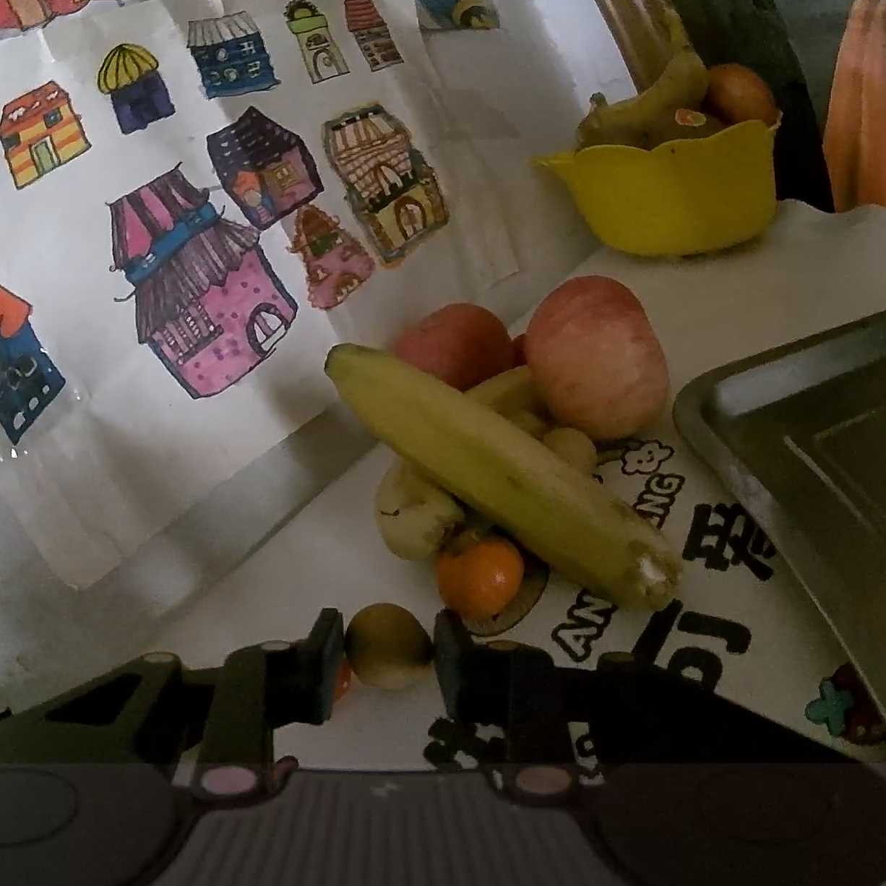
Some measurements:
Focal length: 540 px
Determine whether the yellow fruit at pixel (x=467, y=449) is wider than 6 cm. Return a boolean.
false
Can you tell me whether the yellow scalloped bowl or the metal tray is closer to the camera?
That's the metal tray.
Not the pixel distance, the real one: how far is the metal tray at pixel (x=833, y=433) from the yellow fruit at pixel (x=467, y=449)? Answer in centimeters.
Roughly 15.7 cm in a straight line.
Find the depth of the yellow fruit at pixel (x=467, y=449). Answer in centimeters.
It's 17.2 cm away.
